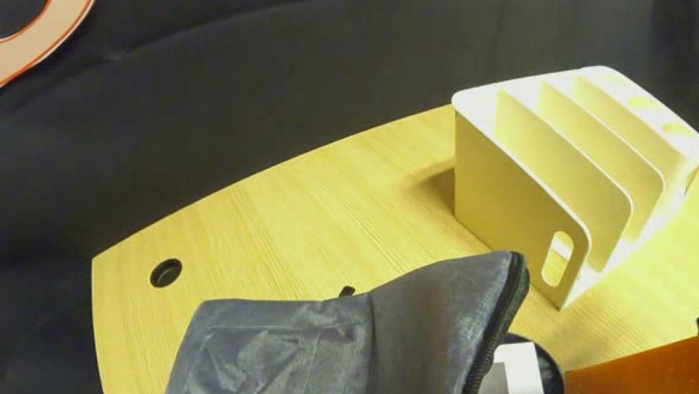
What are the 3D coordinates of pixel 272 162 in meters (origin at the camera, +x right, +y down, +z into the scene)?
(-0.143, -0.075, 0.697)

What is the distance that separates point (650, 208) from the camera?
0.372 meters

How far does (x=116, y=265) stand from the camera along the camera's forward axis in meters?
0.570

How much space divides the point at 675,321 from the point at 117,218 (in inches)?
33.93

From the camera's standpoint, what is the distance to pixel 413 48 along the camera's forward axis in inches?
26.29

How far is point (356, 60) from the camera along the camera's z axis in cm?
63.6

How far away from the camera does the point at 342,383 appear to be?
306mm

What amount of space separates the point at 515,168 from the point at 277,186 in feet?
1.351

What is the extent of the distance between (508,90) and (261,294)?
43.3 centimetres

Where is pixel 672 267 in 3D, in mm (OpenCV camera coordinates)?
(441, 91, 382)

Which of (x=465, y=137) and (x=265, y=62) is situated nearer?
(x=465, y=137)

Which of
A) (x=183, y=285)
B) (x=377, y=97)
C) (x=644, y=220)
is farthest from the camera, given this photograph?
(x=377, y=97)

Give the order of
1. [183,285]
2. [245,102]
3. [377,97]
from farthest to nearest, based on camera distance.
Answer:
[377,97] → [245,102] → [183,285]

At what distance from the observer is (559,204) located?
31.8cm

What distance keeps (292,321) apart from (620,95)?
0.601 metres

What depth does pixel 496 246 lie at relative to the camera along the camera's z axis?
45.4 cm

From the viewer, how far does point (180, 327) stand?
1.433 ft

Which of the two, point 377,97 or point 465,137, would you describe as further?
point 377,97

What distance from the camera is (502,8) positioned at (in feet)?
2.136

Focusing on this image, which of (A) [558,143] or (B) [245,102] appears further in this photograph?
(B) [245,102]

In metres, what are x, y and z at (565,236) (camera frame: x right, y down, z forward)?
(0.241, 0.044, 0.379)

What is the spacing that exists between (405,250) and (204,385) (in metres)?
0.306

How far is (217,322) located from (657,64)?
1462 mm
